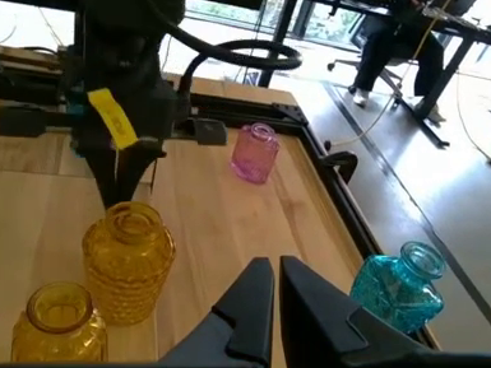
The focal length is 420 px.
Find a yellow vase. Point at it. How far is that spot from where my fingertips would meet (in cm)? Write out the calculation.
Where the fingertips would meet: at (276, 275), depth ~ 10.9 cm
Yellow vase: at (128, 241), depth ~ 31.9 cm
Forward = object depth - fingertip depth = 31.9 - 10.9 = 21.0 cm
Right of the fingertips ~ -9.3 cm
Down from the fingertips ~ 0.9 cm
Total distance = sqrt(forward**2 + right**2 + down**2) = sqrt(21.0**2 + (-9.3)**2 + 0.9**2) = 23.0 cm
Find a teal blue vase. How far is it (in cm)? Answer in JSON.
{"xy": [394, 292], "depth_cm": 42.0}
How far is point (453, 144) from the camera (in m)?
3.196
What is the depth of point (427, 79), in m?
3.305
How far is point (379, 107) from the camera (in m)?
3.397
